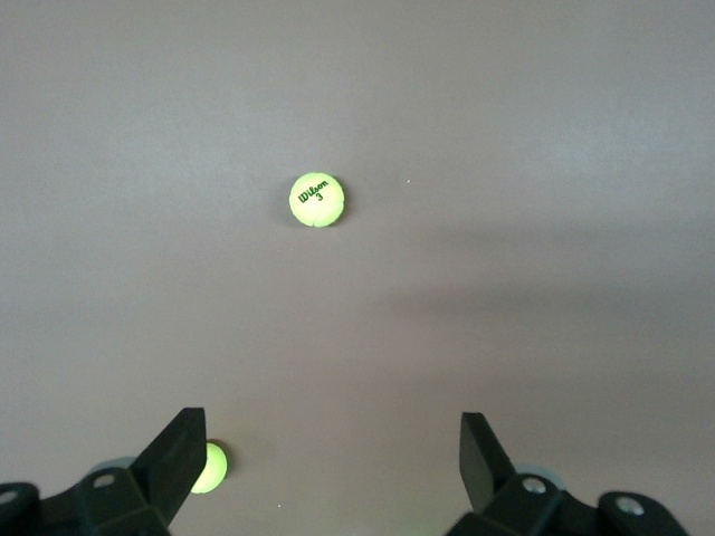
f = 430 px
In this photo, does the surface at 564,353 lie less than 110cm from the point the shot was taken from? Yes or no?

yes

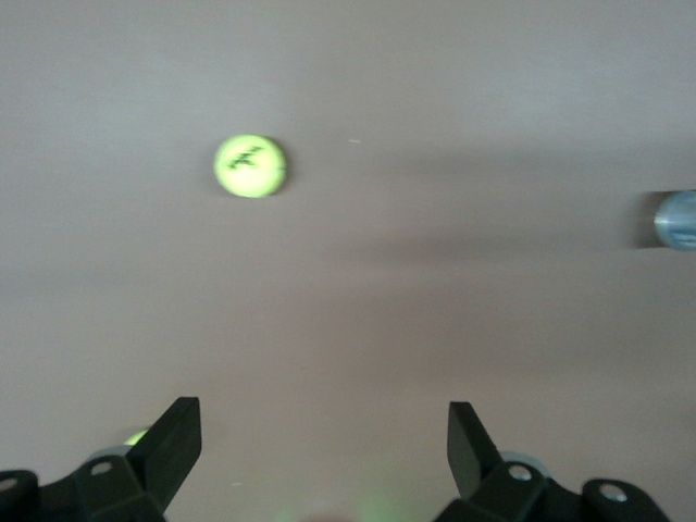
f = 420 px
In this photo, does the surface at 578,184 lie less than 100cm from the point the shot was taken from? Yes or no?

yes

